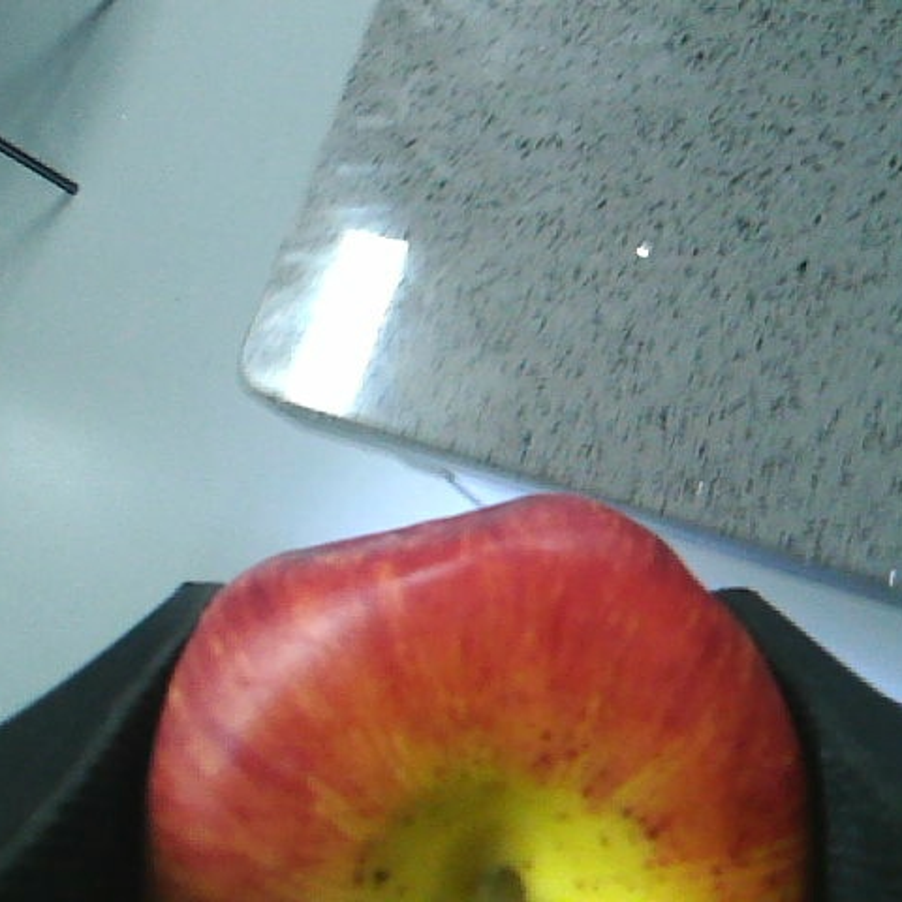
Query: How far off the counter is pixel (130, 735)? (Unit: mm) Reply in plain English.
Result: It's 158 millimeters up.
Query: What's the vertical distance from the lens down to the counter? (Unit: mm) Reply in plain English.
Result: It's 235 millimeters up.
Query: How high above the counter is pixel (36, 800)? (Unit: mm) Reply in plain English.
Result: Its height is 169 millimeters.
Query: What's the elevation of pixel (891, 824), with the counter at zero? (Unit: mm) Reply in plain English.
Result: Its height is 154 millimeters.
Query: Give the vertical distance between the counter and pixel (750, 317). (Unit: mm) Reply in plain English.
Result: It's 0 millimeters up.
